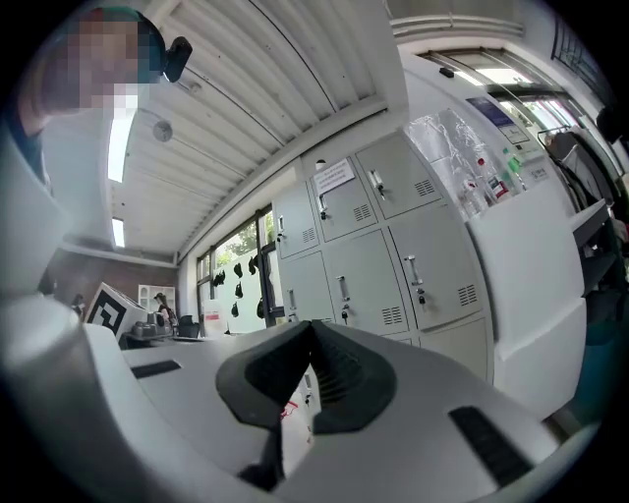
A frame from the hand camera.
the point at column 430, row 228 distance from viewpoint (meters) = 0.5
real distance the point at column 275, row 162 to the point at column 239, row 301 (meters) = 2.1
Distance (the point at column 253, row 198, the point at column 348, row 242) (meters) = 1.9
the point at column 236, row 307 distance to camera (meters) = 2.2
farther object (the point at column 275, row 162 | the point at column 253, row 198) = point at column 253, row 198
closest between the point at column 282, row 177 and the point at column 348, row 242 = point at column 348, row 242
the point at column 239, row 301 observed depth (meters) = 2.2
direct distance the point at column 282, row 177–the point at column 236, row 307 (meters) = 2.2
